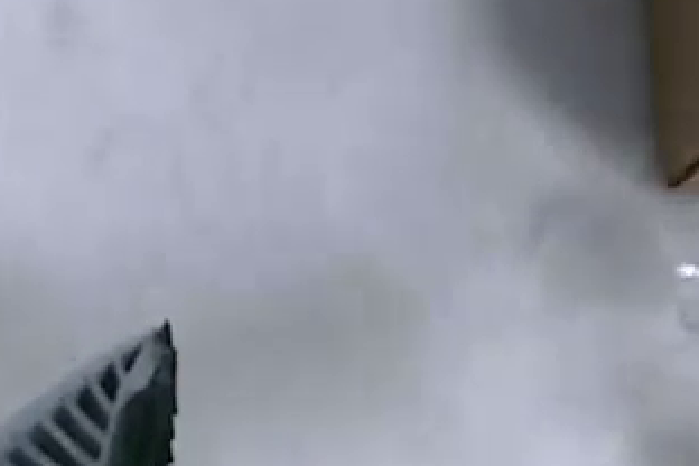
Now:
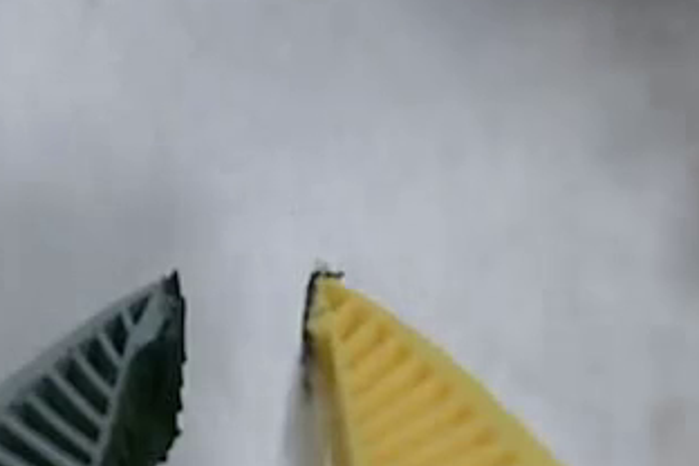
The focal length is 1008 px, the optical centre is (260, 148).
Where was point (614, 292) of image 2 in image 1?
out of view
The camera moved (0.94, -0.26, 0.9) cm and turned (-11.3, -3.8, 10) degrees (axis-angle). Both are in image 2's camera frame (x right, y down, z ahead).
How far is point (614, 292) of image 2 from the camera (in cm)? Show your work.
Same point in image 1: out of view, so can't triangulate
Estimated depth ≈ 15.3 cm
